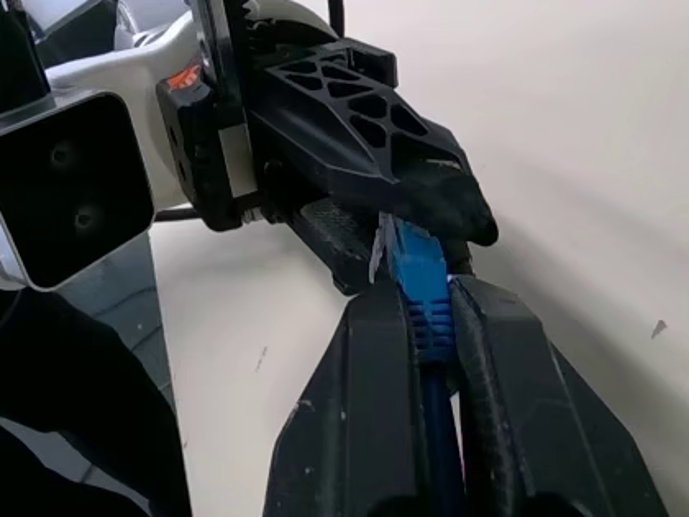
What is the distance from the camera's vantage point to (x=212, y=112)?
0.169 m

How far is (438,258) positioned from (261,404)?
0.170 metres

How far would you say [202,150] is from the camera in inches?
6.86

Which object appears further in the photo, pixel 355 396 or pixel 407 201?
pixel 407 201

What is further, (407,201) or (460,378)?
(407,201)

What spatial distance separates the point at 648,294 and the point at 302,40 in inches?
5.18

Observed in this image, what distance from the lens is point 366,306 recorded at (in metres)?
0.082

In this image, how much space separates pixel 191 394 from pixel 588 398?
9.18 inches

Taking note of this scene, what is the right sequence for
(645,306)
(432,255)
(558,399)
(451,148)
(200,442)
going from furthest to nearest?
(200,442), (645,306), (451,148), (432,255), (558,399)

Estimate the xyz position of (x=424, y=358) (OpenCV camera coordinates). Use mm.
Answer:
(11, 13, 85)

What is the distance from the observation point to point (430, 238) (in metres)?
0.108

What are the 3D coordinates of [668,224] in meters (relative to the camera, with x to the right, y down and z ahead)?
(0.106, -0.011, 0.208)

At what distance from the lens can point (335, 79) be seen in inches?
6.19

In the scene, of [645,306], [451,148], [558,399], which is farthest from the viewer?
[645,306]

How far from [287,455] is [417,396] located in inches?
0.57

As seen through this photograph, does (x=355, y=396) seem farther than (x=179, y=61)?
No

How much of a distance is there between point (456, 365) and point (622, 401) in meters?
0.117

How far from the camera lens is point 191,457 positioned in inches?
10.10

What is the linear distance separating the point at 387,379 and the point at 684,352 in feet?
0.473

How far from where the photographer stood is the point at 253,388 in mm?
261

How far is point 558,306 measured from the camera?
21.1 centimetres

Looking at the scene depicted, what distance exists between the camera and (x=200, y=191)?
7.17 inches

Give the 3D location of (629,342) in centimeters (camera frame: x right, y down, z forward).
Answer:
(8.4, 2.5, 19.0)
